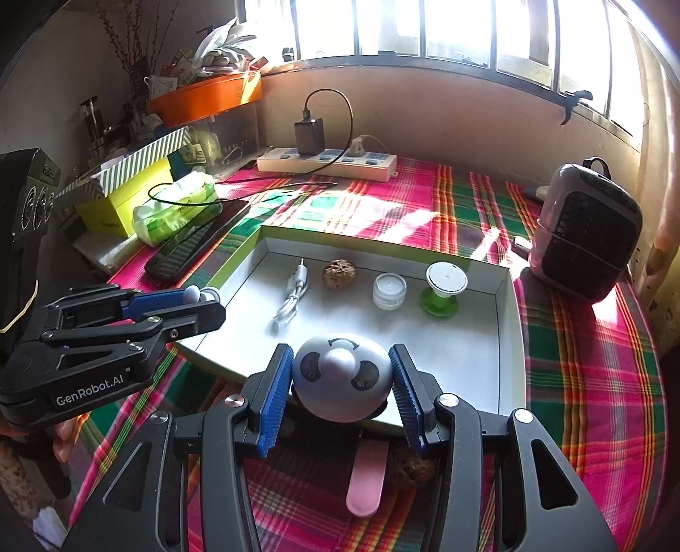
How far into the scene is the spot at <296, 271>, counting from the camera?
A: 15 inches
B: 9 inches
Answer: B
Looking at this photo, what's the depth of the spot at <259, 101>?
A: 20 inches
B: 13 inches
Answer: A
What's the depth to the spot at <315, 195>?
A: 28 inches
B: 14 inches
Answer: B
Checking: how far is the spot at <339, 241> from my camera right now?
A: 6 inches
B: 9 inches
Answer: B
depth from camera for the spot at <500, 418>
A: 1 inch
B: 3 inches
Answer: B
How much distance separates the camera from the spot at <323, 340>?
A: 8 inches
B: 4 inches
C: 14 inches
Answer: B
